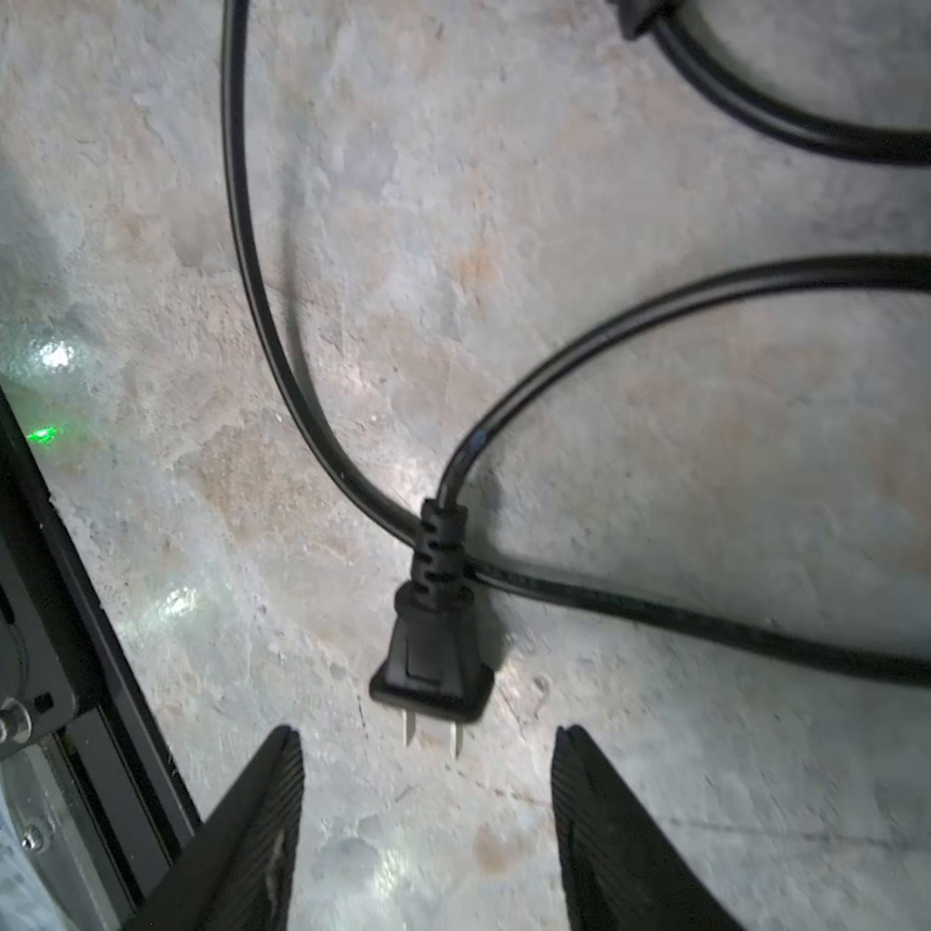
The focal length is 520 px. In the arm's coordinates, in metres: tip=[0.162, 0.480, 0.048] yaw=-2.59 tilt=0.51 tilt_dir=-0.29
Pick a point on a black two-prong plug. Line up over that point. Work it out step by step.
Black two-prong plug: pixel (436, 680)
Going straight down, the gripper lands at: (457, 690)
Offset right in the picture: about -0.005 m
Offset up in the picture: about 0.001 m
Picture right, in the arm's axes = (cos(yaw), sin(yaw)) = (cos(-2.59), sin(-2.59)) = (-0.852, -0.524)
Picture up, in the arm's axes = (-sin(yaw), cos(yaw)) = (0.524, -0.852)
Move = offset right * picture right + offset up * picture up = -0.005 * (-0.852, -0.524) + 0.001 * (0.524, -0.852) = (0.005, 0.002) m
New position = tip + move = (0.162, 0.480) + (0.005, 0.002) = (0.167, 0.482) m
Distance to move = sqrt(0.005^2 + 0.002^2) = 0.005 m
Lined up to begin with (within 0.02 m)? 0.005 < 0.02, so yes
